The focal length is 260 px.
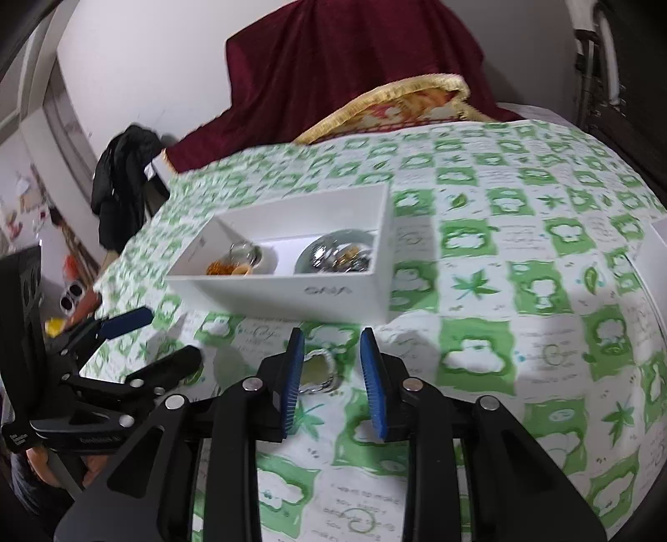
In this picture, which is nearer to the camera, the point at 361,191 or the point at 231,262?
the point at 361,191

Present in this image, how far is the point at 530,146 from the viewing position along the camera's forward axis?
24.2 cm

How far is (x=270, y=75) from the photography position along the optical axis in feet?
1.176

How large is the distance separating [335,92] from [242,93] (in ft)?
0.598

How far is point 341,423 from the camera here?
117 mm

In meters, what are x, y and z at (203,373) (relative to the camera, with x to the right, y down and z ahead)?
(-0.096, 0.075, 0.164)

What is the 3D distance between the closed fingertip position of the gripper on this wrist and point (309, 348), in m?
0.032

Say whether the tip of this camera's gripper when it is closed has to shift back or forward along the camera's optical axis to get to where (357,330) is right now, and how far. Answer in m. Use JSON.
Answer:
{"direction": "forward", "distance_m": 0.025}

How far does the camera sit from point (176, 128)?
2.651 feet

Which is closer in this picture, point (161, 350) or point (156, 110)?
point (161, 350)

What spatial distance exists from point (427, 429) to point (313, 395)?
0.297 feet

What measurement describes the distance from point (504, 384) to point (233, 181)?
50.9 cm

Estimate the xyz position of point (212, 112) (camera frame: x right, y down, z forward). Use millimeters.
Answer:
(-440, -594, 738)

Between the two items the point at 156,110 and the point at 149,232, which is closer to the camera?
the point at 149,232

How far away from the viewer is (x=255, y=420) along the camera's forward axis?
6.3 cm

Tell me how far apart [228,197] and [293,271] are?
278mm

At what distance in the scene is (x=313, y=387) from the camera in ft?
0.438

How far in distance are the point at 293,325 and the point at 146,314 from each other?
0.473 ft

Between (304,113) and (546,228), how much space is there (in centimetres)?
44.2

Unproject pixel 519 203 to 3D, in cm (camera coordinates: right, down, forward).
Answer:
(16.8, -6.3, 17.8)

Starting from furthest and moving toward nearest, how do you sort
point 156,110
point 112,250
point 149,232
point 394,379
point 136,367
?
point 112,250 > point 156,110 > point 149,232 > point 136,367 > point 394,379

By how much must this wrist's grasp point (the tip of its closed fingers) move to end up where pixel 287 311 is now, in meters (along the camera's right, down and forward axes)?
(-0.030, -0.011, 0.038)

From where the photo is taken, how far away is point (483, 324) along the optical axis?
0.413ft

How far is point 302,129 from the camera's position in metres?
0.448

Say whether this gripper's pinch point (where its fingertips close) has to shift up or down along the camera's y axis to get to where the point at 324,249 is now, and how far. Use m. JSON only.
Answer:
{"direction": "up", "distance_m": 0.056}

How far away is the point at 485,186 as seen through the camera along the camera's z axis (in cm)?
20.6

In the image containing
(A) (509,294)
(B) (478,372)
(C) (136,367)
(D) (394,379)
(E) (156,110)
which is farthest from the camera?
(E) (156,110)
